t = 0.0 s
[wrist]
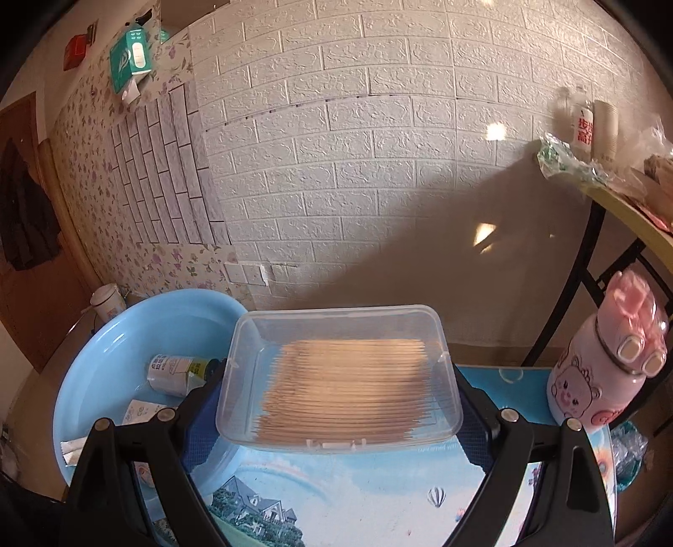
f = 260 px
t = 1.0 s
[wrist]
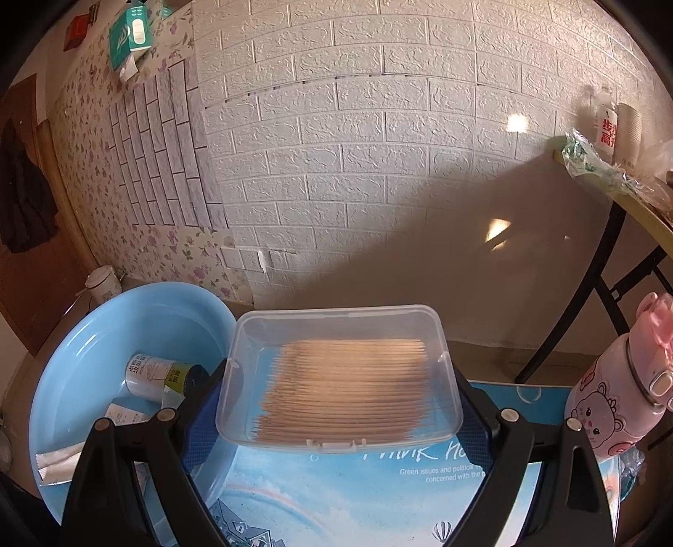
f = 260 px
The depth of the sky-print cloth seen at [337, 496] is 5.9 in.
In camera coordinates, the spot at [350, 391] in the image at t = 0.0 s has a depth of 3.8 in.
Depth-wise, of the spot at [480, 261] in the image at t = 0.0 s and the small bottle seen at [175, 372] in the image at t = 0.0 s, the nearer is the small bottle seen at [175, 372] in the image at t = 0.0 s.
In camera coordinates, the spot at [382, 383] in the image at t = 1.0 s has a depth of 3.8 in.
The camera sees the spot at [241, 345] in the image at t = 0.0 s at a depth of 4.2 in.
